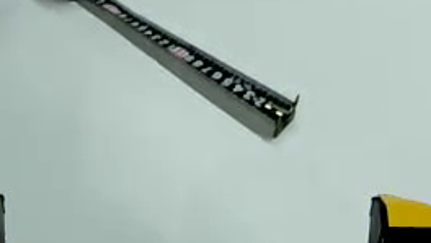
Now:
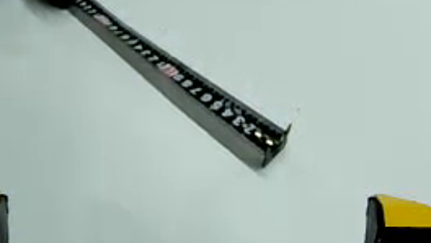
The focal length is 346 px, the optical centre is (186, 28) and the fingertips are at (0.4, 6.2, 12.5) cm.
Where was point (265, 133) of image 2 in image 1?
[275, 104]
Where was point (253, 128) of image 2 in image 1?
[263, 100]
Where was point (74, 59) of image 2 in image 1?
[82, 48]
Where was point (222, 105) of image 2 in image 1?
[233, 81]
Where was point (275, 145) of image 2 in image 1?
[285, 116]
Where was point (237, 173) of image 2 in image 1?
[247, 145]
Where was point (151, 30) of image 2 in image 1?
[159, 17]
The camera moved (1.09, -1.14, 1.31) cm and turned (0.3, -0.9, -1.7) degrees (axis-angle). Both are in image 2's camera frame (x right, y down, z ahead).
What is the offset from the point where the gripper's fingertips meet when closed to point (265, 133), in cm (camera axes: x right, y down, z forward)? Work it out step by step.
In image 1: (275, 104)
Lens distortion: small
Corrected for the turn = (275, 104) rotated by (-0.3, 0.9, 1.7) degrees = (279, 109)
Disparity in y = 109 - 133 = -24 px
Pixels from centre = 109 - 28 = 81 px
Depth = (focal length · move down - pixels from centre · move ahead) / disparity = (346 · (-1.14) - 81 · 1.31) / (-24) = (-394.44 - 106.11) / (-24) = -500.55 / (-24) = 20.9 cm
Right of the camera ≈ 5.0 cm
Down from the camera ≈ 6.6 cm
From the fingertips = (right, down, depth) - fingertips = (5.0, 6.6, 20.9) - (0.4, 6.2, 12.5) = (4.6, 0.4, 8.4) cm
Would closing now pinch that exact spot? no
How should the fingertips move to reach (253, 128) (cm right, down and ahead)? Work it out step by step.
In image 1: (263, 100)
Lens distortion: small
Corrected for the turn = (263, 100) rotated by (-0.3, 0.9, 1.7) degrees = (267, 104)
Disparity in y = 104 - 128 = -24 px
Pixels from centre = 104 - 28 = 76 px
Depth = (focal length · move down - pixels from centre · move ahead) / disparity = (346 · (-1.14) - 76 · 1.31) / (-24) = (-394.44 - 99.56) / (-24) = -494 / (-24) = 20.6 cm
Right of the camera ≈ 4.2 cm
Down from the camera ≈ 6.2 cm
From the fingertips = (right, down, depth) - fingertips = (4.2, 6.2, 20.6) - (0.4, 6.2, 12.5) = (3.8, 0.0, 8.1) cm
Would closing now pinch that exact spot? no
